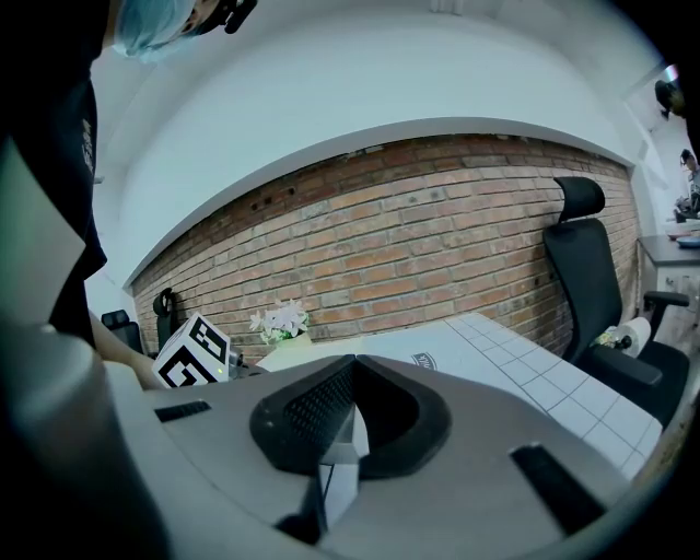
How far away does the spot at <264, 146> sit from the point where this was shot (centimetres)? Answer in a sentence.
The picture puts the spot at <264, 146> at a depth of 48.2 cm.
Given the spot at <304, 308> and the spot at <487, 326>, return the one farther from the camera. Answer in a sentence.
From the camera's viewpoint, the farther of the spot at <304, 308> and the spot at <487, 326> is the spot at <304, 308>.
Please tell me the depth of the spot at <324, 334> as seen from the camera. [centimetres] Answer in a sentence.
As far as I can tell, the spot at <324, 334> is 63.4 cm from the camera.
Tell me the distance from the viewpoint to the spot at <491, 257>. [centimetres] Answer in a sentence.
The spot at <491, 257> lies at roughly 51.1 cm from the camera.
